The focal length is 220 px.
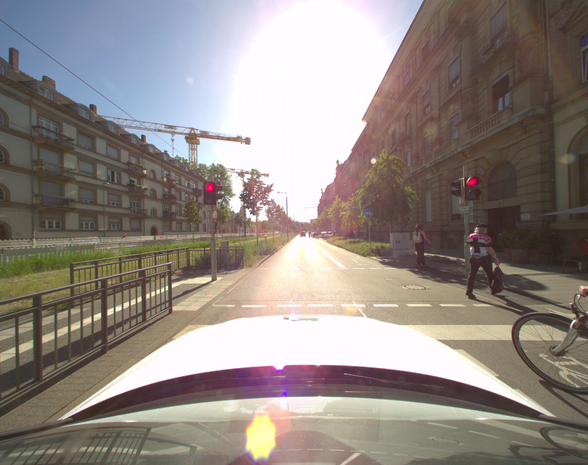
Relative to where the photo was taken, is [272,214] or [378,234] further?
[378,234]

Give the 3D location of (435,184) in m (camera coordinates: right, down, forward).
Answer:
(10.60, -3.53, 17.02)

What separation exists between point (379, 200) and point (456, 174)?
5.21 meters

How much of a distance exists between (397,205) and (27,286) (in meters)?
17.0

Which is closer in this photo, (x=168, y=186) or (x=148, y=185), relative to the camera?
(x=148, y=185)

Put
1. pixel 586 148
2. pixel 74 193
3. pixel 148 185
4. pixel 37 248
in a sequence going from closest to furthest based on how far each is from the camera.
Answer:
pixel 586 148
pixel 37 248
pixel 74 193
pixel 148 185

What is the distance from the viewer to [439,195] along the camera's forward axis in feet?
54.3

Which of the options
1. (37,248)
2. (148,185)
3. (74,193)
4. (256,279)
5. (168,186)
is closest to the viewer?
(256,279)

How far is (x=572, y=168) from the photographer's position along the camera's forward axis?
852 centimetres

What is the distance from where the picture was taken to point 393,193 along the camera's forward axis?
1470cm

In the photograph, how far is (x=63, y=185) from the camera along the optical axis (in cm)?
2322

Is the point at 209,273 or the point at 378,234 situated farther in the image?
the point at 378,234

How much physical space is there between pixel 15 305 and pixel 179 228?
43.9 metres

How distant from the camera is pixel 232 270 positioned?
8.94 meters

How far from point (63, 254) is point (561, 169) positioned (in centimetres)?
2488

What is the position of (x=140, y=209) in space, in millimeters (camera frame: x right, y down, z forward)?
(-24407, -3240, 34127)

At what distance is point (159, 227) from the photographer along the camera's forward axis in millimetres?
38363

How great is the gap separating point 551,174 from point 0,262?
80.9ft

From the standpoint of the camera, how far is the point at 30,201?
20.4m

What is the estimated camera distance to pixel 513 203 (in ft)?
36.1

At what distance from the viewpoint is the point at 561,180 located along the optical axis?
29.2 ft

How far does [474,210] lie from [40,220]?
36.2 m

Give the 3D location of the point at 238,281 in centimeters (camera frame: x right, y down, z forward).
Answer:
(-191, 157, 699)
